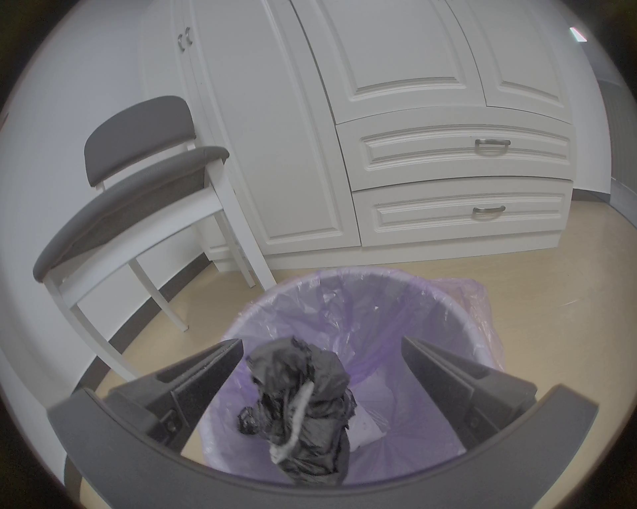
distance from camera to the spot at pixel (x=291, y=253) (meters) ... 0.657
depth at the spot at pixel (x=325, y=292) (meters) ... 0.205
point-to-point distance the spot at pixel (x=291, y=253)–the spot at pixel (x=182, y=347) (meters) ... 0.533
